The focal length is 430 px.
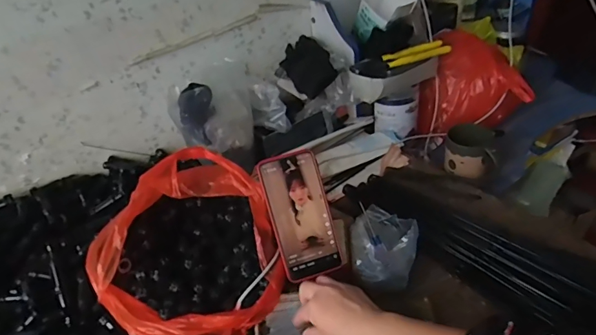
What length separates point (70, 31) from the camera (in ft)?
2.21

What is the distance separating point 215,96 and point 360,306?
442 millimetres

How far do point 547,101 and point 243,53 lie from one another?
2.442 ft

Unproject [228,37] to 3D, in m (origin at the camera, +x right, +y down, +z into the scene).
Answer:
(-0.129, -0.244, 0.835)

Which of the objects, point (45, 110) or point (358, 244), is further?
point (45, 110)

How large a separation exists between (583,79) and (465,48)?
0.43m

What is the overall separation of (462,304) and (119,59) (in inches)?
25.52

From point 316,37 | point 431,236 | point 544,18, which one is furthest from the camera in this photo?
point 544,18

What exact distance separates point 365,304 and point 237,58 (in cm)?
57.5

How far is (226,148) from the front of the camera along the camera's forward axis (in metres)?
0.77

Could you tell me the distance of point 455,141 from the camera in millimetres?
815

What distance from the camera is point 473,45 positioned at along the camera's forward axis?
0.88 metres

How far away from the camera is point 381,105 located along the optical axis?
2.927 feet

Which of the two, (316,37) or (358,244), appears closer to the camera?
(358,244)

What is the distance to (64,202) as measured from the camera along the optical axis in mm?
706

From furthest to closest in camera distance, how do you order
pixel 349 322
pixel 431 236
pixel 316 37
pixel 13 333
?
pixel 316 37
pixel 431 236
pixel 13 333
pixel 349 322

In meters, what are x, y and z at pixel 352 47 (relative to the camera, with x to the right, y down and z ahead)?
(0.110, -0.240, 0.876)

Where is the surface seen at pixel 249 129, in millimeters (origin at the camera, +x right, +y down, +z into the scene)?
(-87, -68, 791)

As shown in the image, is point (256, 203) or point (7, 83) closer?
point (256, 203)

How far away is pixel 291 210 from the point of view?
56.0 cm

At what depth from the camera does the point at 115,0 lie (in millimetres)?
693

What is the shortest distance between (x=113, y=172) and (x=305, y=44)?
17.24 inches

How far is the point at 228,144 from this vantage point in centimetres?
76.6
